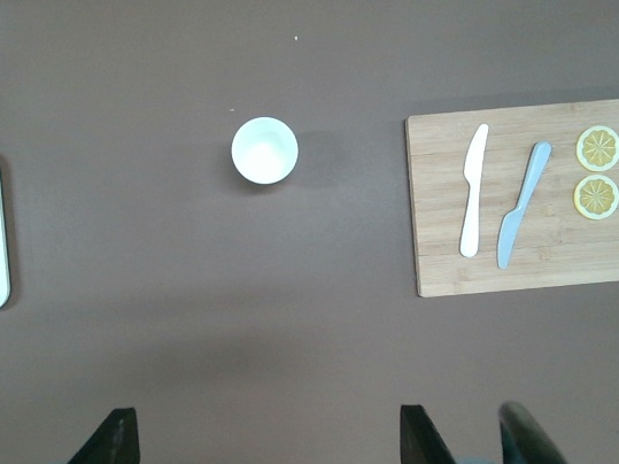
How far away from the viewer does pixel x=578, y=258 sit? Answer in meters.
0.594 metres

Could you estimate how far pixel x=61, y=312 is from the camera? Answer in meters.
0.590 metres

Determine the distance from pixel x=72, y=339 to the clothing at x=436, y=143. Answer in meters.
not visible

